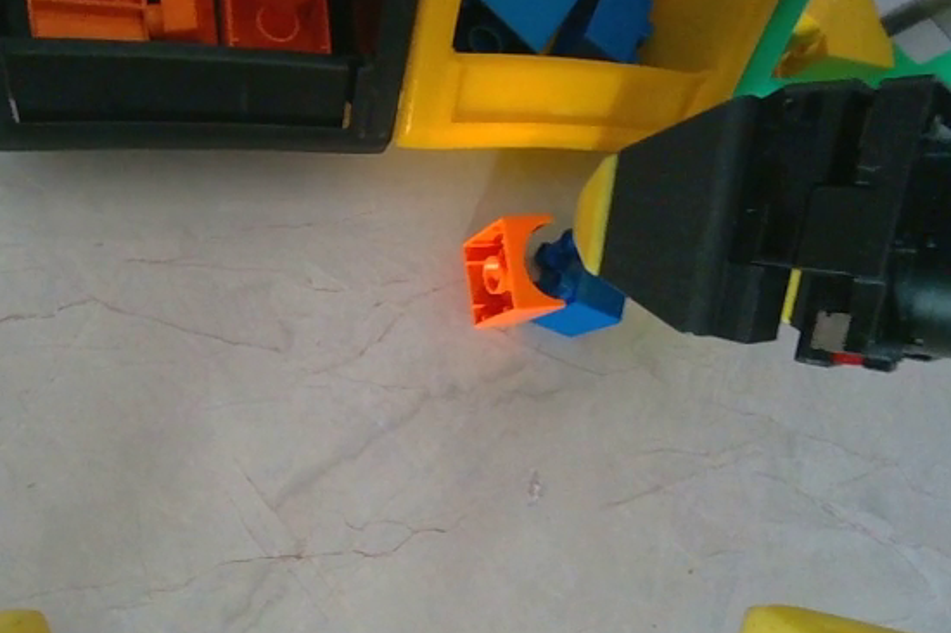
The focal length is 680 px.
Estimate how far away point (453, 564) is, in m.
0.24
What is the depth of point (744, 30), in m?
0.22
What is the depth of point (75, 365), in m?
0.20
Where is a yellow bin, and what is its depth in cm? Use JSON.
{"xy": [464, 101], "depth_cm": 20.7}
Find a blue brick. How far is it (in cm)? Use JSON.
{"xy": [529, 0], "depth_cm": 22.3}
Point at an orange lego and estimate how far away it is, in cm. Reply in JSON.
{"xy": [73, 4], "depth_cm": 18.7}
